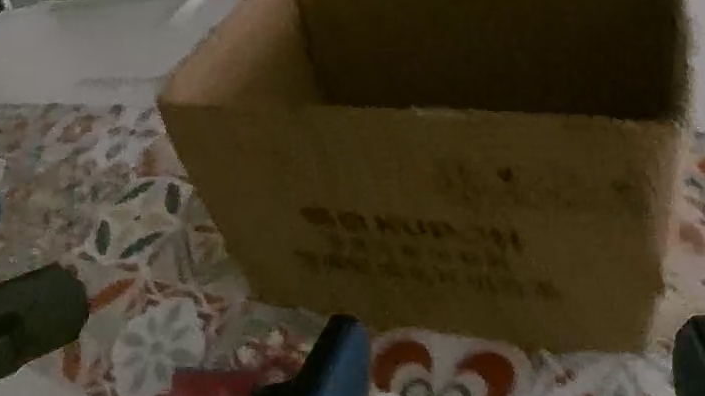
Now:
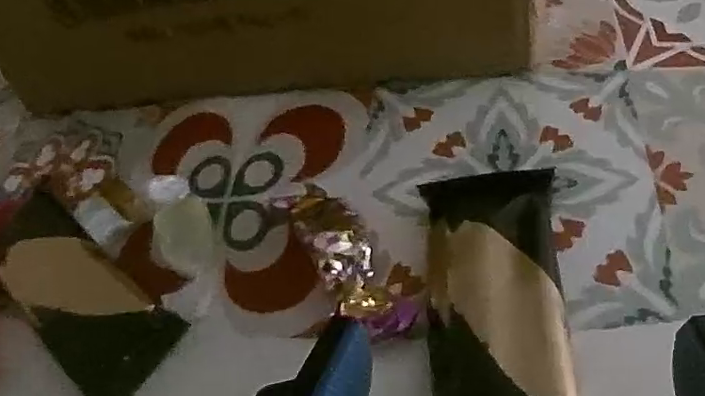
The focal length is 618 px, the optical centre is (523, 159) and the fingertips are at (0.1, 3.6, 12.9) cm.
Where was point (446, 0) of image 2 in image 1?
[596, 315]
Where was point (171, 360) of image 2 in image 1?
out of view
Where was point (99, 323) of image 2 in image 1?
out of view
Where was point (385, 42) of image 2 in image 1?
[550, 328]
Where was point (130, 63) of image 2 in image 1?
[352, 291]
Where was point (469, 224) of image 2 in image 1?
out of view
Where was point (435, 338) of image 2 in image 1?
out of view
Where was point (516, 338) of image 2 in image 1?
out of view
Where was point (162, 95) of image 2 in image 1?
[376, 317]
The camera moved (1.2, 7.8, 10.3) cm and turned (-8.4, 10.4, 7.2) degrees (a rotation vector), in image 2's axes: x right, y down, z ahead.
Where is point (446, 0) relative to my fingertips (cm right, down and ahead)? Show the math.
Match in image 1: (596, 315)
Lens distortion: small
Without the rotation = (596, 315) rotated by (8.4, -10.4, -7.2) degrees = (496, 218)
Disparity in y = 218 − 0 = 218 px
Pixels from centre = 218 − 159 = 59 px
Depth = (focal length × move down − pixels from centre × move ahead) / disparity = (618 × 7.8 − 59 × 10.3) / 218 = (4820.4 − 607.7) / 218 = 4212.7 / 218 = 19.3 cm
Right of the camera ≈ -2.5 cm
Down from the camera ≈ -5.1 cm
Offset = (right, down, depth) − fingertips = (-2.5, -5.1, 19.3) − (0.1, 3.6, 12.9) = (-2.6, -8.7, 6.4) cm
If I closed now, would that point be between the fingertips? no
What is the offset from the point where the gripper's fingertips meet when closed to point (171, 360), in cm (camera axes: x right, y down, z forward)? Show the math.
Match in image 1: out of view, so can't triangulate
Depth by eye ≈ 14.7 cm
Right of the camera ≈ -9.9 cm
Down from the camera ≈ 5.6 cm
Offset = (right, down, depth) − fingertips = (-9.9, 5.6, 14.7) − (0.1, 3.6, 12.9) = (-10.0, 2.0, 1.8) cm
If I closed now, would that point be between the fingertips? no
